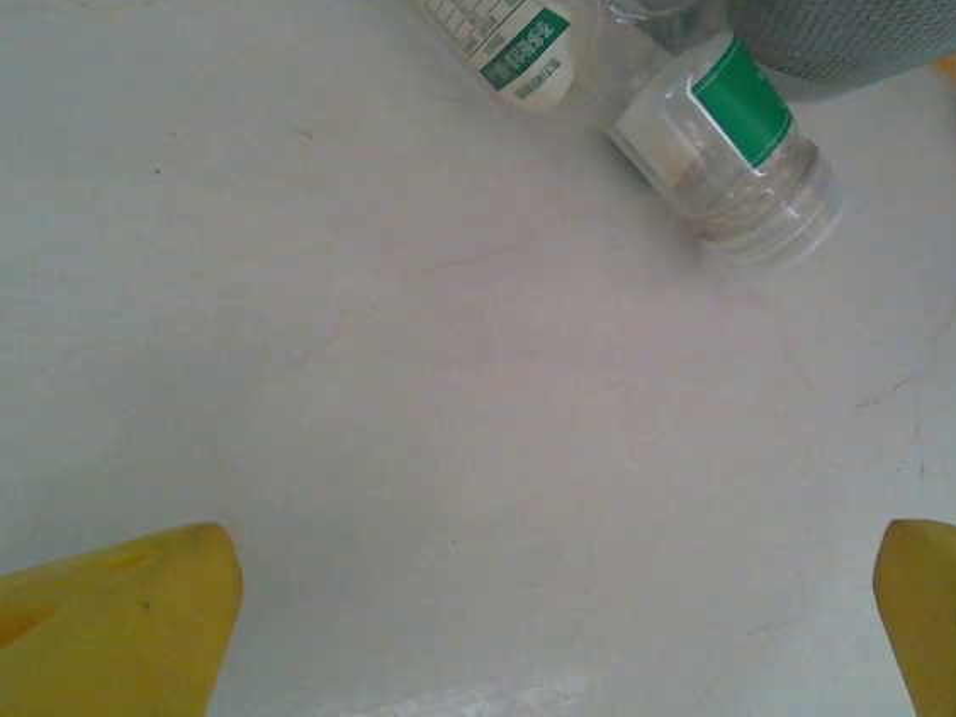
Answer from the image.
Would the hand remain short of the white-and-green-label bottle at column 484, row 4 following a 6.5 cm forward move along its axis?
yes
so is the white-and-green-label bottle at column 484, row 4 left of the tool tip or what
yes
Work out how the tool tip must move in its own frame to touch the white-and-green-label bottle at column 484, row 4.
left by 1.5 cm; up by 6.9 cm; forward by 9.2 cm
